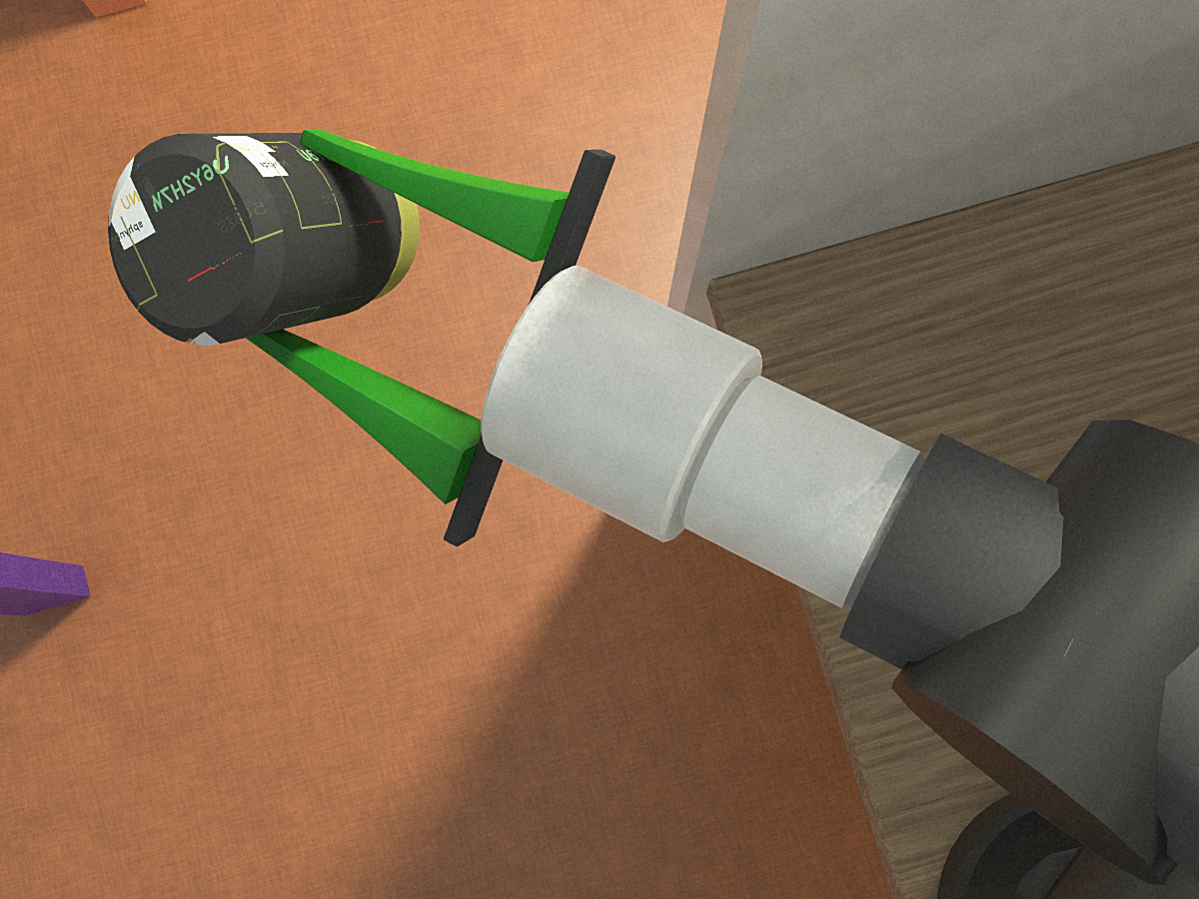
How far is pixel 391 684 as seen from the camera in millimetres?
1451

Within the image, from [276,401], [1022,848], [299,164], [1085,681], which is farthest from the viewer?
[276,401]

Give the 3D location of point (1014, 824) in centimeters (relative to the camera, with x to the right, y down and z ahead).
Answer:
(18.2, 16.4, 61.6)

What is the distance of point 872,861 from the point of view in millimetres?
1426

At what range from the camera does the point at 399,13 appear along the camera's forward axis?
5.101 ft

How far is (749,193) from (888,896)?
1.05 meters

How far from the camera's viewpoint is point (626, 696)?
4.755ft

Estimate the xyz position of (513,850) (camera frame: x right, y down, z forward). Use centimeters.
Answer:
(-8.8, 40.7, 142.8)

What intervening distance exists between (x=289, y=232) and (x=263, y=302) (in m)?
0.02

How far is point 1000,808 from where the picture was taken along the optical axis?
632 mm

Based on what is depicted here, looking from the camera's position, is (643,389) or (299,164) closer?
(643,389)

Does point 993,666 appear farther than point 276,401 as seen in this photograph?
No

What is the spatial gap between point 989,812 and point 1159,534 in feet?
1.02

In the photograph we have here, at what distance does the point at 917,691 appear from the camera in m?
0.38

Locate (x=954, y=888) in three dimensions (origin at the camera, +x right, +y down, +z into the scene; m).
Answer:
(0.156, 0.192, 0.617)

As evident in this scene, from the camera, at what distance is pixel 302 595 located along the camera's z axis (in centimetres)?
146.4

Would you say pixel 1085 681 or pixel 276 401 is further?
pixel 276 401

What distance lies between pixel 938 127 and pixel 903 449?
19.9cm

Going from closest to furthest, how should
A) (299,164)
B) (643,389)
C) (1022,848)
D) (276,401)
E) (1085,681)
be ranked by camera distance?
(1085,681)
(643,389)
(299,164)
(1022,848)
(276,401)

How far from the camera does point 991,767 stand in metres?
0.41

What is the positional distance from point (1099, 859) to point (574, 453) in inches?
11.01

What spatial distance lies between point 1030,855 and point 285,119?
1193mm

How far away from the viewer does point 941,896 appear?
63.4 centimetres
